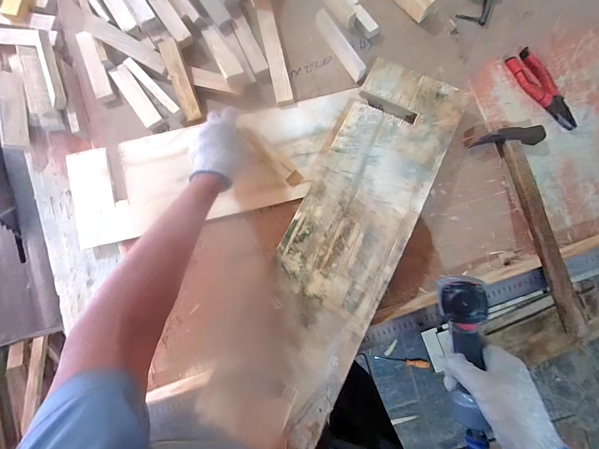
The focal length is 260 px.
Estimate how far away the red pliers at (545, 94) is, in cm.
55.3
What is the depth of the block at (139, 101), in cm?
54.8
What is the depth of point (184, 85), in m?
0.523
